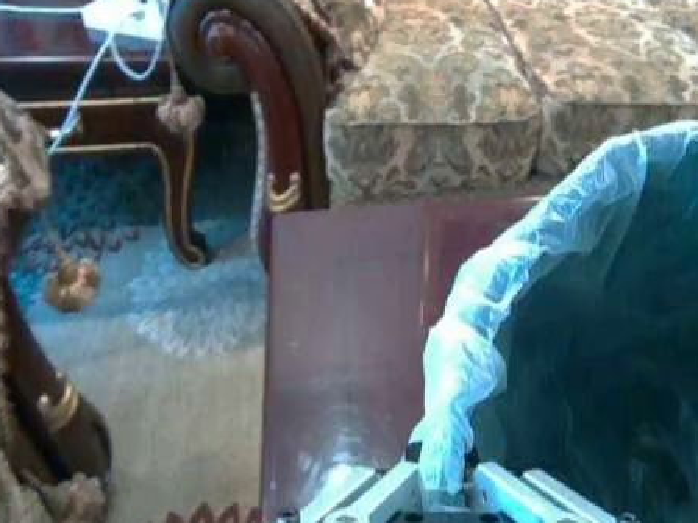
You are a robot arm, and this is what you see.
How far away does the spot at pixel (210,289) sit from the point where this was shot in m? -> 1.44 metres
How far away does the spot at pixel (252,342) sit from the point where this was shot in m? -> 1.32 metres
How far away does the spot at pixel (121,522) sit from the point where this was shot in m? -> 1.07 metres
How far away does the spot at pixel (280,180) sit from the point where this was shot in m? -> 1.23 metres
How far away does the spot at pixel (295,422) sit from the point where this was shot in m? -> 0.58 metres
